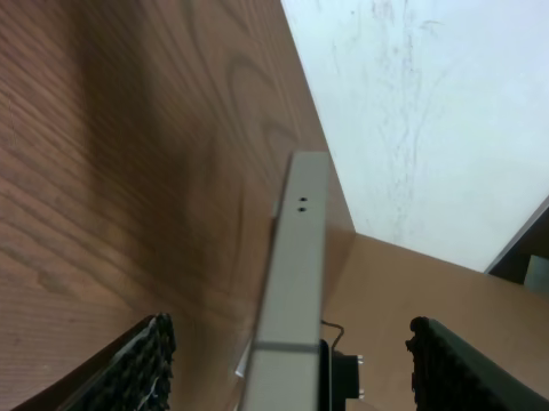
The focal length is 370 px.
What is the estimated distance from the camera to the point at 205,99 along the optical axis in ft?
1.15

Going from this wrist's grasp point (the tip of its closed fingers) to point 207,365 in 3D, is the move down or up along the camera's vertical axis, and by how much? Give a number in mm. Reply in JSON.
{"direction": "down", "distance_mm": 187}

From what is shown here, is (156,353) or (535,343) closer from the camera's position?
(156,353)

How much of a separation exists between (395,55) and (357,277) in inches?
28.36

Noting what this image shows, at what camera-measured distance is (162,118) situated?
31.2 cm

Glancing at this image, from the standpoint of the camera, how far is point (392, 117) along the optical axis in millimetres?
511

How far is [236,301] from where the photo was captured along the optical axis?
1.757 feet

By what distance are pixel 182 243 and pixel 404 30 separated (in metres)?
0.31

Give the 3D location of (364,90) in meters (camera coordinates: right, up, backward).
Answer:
(0.120, 0.153, -0.488)

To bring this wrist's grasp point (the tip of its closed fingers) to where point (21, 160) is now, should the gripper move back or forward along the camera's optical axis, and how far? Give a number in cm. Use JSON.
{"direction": "forward", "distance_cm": 13.2}

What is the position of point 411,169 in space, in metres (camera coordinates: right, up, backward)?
(0.235, 0.062, -0.620)

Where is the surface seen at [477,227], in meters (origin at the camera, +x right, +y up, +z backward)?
(0.404, -0.044, -0.707)

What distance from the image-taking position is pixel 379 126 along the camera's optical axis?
0.55m

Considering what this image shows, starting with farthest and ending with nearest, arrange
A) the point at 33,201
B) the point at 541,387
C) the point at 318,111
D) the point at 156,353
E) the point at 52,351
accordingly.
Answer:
the point at 541,387 > the point at 318,111 > the point at 52,351 > the point at 33,201 > the point at 156,353

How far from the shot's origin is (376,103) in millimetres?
500

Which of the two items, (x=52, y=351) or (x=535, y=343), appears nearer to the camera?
(x=52, y=351)

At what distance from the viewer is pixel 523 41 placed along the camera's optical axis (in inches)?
12.59

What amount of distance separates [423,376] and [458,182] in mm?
572

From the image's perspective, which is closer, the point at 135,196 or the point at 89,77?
the point at 89,77

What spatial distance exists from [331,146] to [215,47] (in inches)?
14.66

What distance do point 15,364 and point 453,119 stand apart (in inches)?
19.64

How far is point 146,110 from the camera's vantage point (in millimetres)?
295

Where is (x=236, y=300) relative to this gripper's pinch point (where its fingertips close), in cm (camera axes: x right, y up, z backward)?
(-6.0, -10.2, -43.9)

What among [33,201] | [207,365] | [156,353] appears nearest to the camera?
[156,353]

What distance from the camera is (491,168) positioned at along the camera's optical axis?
51.5cm

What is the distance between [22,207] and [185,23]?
7.09 inches

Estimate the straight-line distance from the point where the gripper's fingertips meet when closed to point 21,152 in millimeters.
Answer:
211
